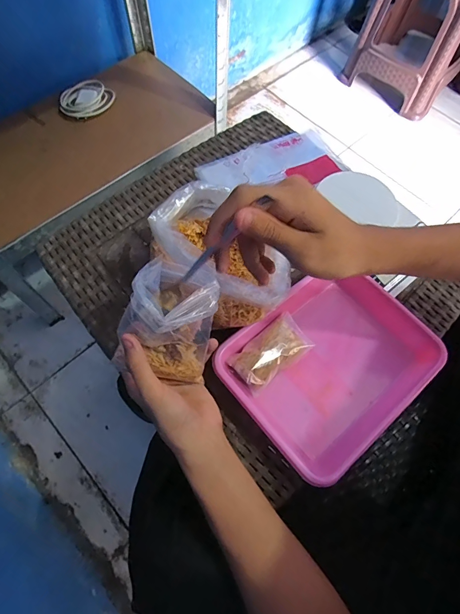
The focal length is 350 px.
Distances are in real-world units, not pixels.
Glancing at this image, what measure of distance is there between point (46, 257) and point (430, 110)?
1.36 m

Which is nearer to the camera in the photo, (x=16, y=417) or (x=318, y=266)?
(x=318, y=266)

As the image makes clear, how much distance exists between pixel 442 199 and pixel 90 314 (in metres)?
1.16

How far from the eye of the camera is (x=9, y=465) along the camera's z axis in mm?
716

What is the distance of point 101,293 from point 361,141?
3.526 feet

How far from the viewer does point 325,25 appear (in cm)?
137.2

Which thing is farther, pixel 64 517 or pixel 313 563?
pixel 64 517

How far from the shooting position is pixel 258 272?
11.54 inches

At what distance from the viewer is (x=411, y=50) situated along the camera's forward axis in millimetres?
1405

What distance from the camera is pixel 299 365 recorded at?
0.42 meters

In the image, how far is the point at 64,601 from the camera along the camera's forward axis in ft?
1.77

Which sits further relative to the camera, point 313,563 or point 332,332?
point 332,332

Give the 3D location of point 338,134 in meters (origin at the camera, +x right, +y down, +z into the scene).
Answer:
(0.364, -0.577, 1.178)

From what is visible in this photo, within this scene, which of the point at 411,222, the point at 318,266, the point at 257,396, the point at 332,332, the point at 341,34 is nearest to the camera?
the point at 318,266

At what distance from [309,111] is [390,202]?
915mm

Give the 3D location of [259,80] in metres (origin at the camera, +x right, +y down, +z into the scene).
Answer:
(0.111, -0.837, 1.298)

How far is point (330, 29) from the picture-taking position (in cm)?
139.1

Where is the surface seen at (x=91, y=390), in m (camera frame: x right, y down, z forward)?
(-0.331, 0.199, 0.840)

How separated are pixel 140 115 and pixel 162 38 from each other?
0.37 metres

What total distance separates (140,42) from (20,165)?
0.42 m

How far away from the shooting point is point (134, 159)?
2.542 feet

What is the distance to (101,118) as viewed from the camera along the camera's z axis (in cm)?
76.4

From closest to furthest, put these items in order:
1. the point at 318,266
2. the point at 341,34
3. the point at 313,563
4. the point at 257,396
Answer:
1. the point at 318,266
2. the point at 313,563
3. the point at 257,396
4. the point at 341,34
